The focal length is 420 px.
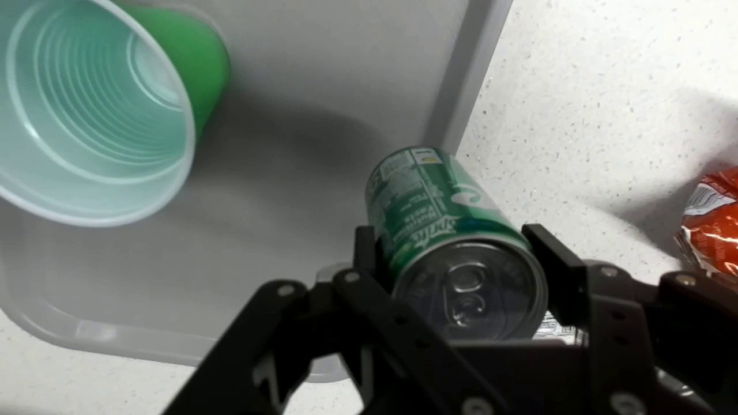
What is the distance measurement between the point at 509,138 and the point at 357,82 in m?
0.113

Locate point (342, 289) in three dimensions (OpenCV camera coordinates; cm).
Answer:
(-0.8, 2.3, 11.0)

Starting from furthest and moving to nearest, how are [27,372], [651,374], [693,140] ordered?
[27,372] > [693,140] > [651,374]

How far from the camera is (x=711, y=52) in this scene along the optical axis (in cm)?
27.1

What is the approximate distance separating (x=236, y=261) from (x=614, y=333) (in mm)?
290

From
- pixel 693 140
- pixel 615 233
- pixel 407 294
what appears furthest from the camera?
pixel 615 233

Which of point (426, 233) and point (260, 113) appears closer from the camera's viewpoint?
point (426, 233)

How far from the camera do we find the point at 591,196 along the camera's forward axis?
0.318m

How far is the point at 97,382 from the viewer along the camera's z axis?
38.9 cm

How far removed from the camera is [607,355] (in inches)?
3.15

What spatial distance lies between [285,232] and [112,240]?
5.11 inches

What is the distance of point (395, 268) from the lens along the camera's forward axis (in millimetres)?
136

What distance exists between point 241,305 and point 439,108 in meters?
0.225

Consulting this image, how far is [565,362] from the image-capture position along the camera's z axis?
0.290 feet

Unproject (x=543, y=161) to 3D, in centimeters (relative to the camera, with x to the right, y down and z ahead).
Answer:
(12.3, -3.0, 30.4)

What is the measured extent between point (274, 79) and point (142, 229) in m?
0.154

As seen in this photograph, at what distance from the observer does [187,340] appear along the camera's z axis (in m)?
0.361

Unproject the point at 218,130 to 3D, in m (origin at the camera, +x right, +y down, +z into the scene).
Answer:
(-0.103, -0.048, 0.280)

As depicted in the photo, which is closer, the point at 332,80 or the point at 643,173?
the point at 332,80

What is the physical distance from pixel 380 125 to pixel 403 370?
21.9cm

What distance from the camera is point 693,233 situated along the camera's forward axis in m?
0.275

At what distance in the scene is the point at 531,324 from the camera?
14.7cm

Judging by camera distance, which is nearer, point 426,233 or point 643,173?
point 426,233
